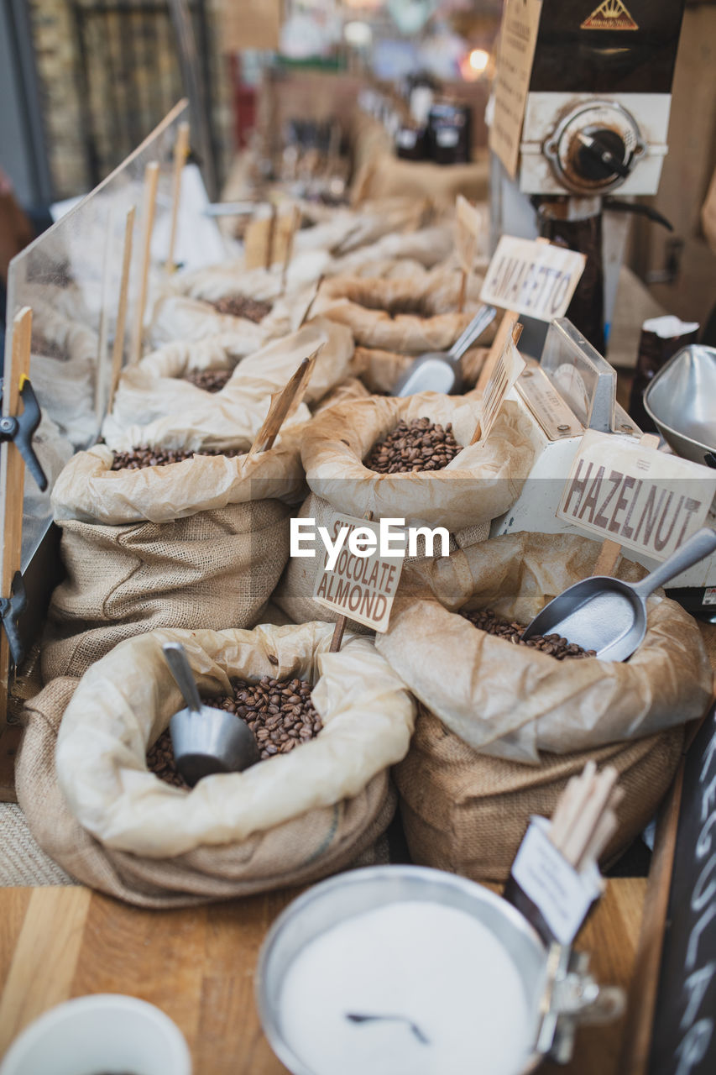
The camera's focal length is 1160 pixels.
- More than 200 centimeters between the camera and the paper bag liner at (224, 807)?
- Nope
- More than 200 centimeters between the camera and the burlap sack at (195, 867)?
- Nope
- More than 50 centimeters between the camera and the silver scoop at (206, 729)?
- Yep
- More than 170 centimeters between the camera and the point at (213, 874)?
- Nope
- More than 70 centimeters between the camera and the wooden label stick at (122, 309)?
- Yep
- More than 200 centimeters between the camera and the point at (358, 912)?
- Nope
